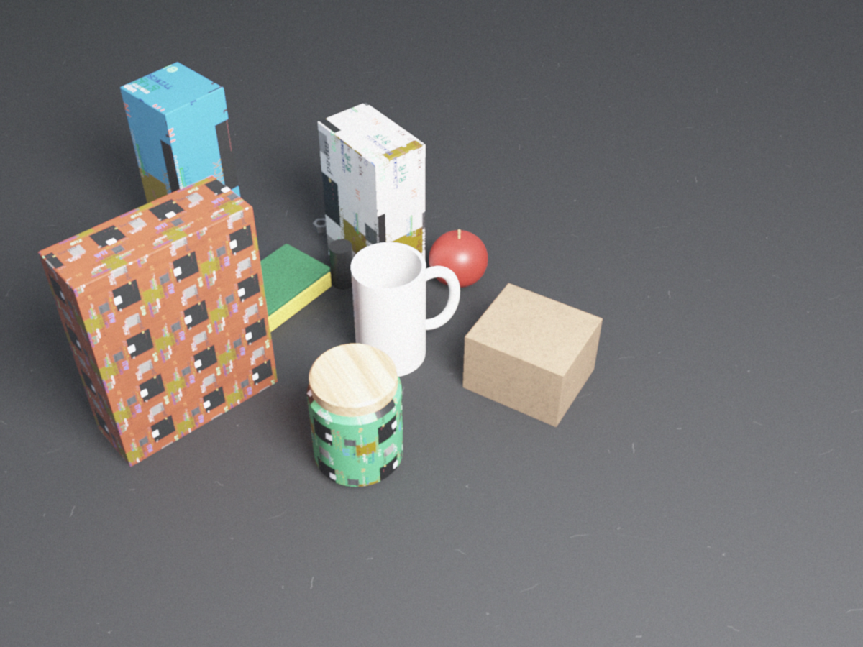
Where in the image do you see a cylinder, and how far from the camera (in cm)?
[341,263], 103.9 cm

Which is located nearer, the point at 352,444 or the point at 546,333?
the point at 352,444

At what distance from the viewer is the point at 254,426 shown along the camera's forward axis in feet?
3.031

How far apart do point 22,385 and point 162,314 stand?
234 mm

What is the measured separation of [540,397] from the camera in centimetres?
91.1

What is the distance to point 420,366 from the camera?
98.2 cm

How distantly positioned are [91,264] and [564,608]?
0.456 metres

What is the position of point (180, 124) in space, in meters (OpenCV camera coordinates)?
(-0.243, -0.193, 0.965)

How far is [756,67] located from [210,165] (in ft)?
2.693

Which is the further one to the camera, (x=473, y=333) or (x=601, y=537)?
(x=473, y=333)

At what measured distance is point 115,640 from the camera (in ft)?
2.513

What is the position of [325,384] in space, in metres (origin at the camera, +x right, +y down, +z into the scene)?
(-0.087, 0.050, 0.816)

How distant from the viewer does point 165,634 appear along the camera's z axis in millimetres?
770

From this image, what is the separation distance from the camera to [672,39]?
1475 mm

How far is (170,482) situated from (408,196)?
35.4cm

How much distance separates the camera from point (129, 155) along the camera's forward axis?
124.6 centimetres

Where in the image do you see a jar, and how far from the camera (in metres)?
[355, 415], 0.808 metres

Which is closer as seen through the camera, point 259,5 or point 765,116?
point 765,116

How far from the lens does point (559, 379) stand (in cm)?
88.3
